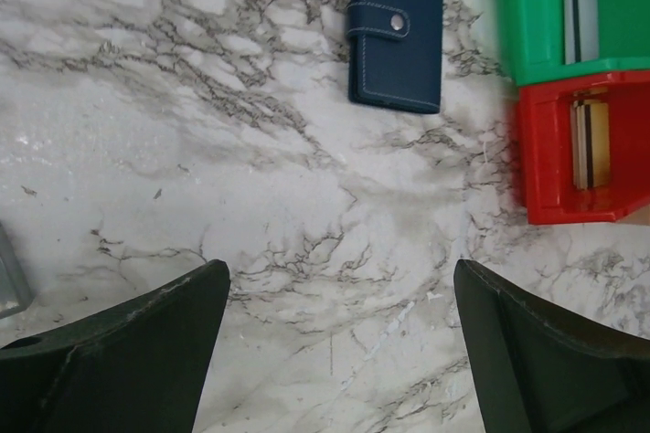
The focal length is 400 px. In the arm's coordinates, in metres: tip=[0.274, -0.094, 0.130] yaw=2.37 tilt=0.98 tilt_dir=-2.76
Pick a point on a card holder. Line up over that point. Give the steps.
Card holder: at (394, 21)
Spot straight below the gripper: (252, 246)
Error right in the image ≈ 0.086 m
Error up in the image ≈ 0.149 m
Image right, in the arm's axes = (cos(yaw), sin(yaw)) = (cos(2.37), sin(2.37)) = (-0.717, 0.697)
Image up, in the arm's axes = (-sin(yaw), cos(yaw)) = (-0.697, -0.717)
Move = error right · image right + error up · image up = 0.086 · (-0.717, 0.697) + 0.149 · (-0.697, -0.717) = (-0.166, -0.047) m
New position = tip + move = (0.274, -0.094) + (-0.166, -0.047) = (0.108, -0.141) m
Distance to move = √((-0.166)² + (-0.047)²) = 0.173 m
Lined up before moving (within 0.02 m)? 0.173 ≥ 0.02, so no
